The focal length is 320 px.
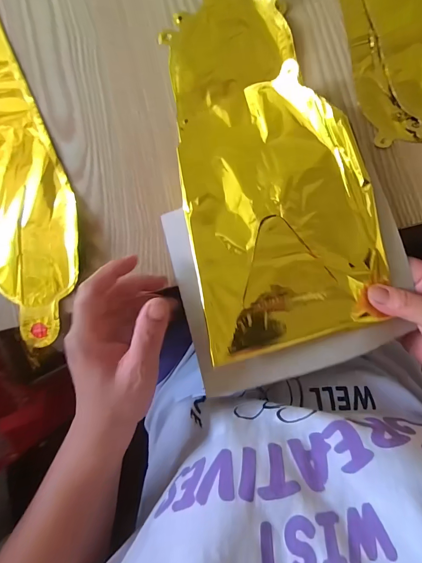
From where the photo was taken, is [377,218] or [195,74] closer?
[377,218]

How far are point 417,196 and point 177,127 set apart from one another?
23.1 centimetres

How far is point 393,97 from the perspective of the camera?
258 millimetres

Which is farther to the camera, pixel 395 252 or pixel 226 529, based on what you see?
pixel 395 252

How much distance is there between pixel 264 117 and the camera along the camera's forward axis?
27.1cm

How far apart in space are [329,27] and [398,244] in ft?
0.706

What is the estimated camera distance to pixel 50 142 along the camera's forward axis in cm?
31.8

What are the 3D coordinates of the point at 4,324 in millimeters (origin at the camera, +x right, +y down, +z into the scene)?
(-198, 37, 344)

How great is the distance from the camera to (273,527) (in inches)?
7.81

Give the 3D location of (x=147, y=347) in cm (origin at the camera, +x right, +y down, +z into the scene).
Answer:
(-4.2, 4.3, 23.5)

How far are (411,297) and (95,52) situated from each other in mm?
366

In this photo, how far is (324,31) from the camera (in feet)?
0.866

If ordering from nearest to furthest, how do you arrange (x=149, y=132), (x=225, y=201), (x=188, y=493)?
1. (x=188, y=493)
2. (x=225, y=201)
3. (x=149, y=132)

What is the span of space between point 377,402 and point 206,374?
166 millimetres

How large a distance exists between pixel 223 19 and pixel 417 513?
39.9 centimetres

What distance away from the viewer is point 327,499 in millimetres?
202

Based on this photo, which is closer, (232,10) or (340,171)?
(340,171)

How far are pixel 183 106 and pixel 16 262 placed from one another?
220 millimetres

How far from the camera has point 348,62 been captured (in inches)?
10.33

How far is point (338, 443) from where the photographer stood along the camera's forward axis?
0.220 metres

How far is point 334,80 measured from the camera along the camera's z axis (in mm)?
266

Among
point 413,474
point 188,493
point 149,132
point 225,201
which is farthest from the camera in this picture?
point 149,132

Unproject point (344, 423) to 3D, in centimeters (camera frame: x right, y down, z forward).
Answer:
(9.3, 9.5, 22.7)
